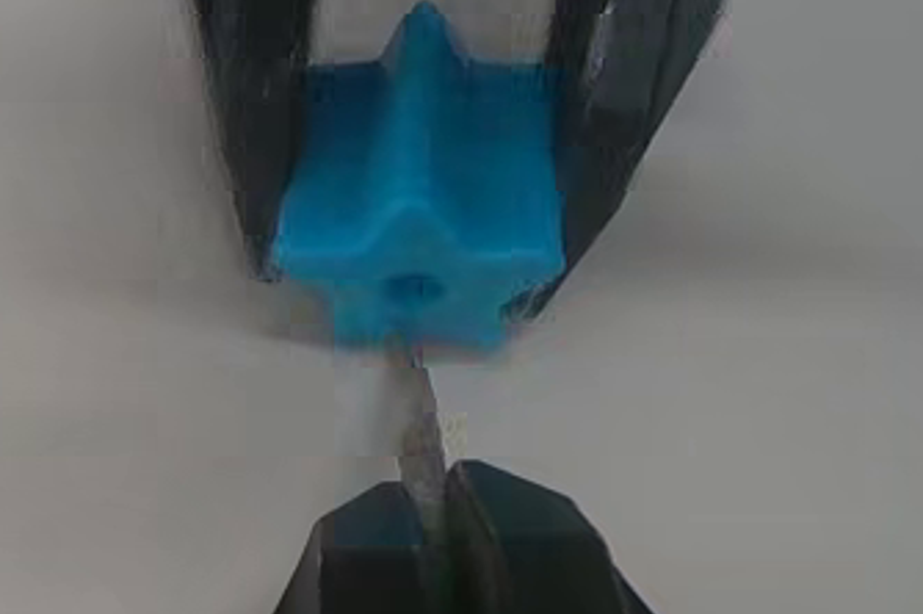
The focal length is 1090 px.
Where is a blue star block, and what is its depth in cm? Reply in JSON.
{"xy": [424, 203], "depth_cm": 11.4}
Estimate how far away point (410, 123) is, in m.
0.120
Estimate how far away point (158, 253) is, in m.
0.144
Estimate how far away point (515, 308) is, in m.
0.135
